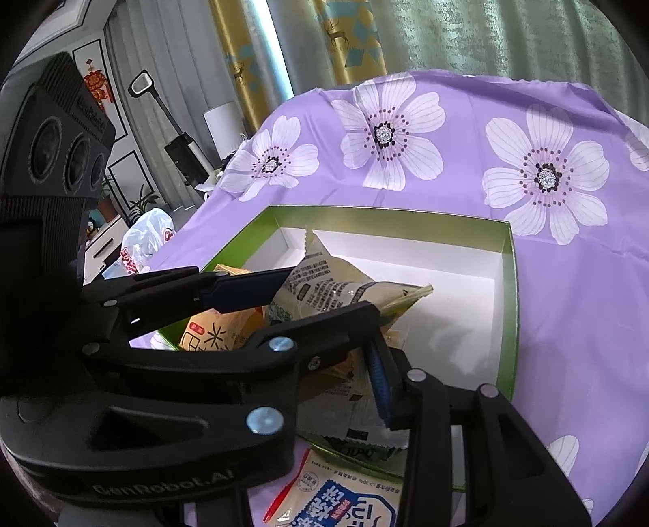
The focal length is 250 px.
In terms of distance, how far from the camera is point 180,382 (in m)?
0.048

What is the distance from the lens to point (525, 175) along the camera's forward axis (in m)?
0.271

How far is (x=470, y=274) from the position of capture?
0.723 ft

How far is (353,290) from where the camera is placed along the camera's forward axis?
10.9 centimetres

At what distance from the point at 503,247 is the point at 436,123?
273 millimetres

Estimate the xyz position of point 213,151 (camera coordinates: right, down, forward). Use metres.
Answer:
(-0.670, -0.682, 1.272)

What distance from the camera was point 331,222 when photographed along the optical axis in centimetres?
26.7

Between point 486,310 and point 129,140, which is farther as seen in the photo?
point 129,140

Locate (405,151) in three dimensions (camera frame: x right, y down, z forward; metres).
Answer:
(0.140, -0.200, 0.391)

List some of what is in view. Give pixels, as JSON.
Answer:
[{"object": "blue-and-white packet", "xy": [345, 503]}]

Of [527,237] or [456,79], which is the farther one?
[456,79]

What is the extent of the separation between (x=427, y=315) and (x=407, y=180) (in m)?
0.293

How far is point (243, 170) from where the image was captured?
55.6cm

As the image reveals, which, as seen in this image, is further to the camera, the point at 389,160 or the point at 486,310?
the point at 389,160

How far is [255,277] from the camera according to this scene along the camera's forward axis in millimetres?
125

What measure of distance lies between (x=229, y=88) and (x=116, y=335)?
1358 millimetres

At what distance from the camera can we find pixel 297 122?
49.3cm

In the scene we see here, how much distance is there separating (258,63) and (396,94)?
78.6 cm
